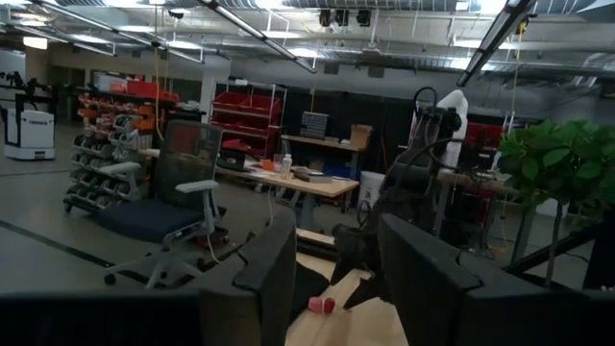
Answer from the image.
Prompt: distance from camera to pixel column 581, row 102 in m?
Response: Approx. 4.28 m.

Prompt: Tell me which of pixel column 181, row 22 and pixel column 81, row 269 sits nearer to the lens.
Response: Pixel column 81, row 269.

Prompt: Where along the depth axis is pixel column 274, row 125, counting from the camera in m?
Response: Approx. 4.90 m.

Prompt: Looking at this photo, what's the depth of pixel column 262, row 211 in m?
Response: Approx. 3.82 m.

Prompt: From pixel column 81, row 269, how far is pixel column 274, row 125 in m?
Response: Approx. 3.25 m.

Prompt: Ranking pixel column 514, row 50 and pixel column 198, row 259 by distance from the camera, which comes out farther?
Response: Pixel column 514, row 50.

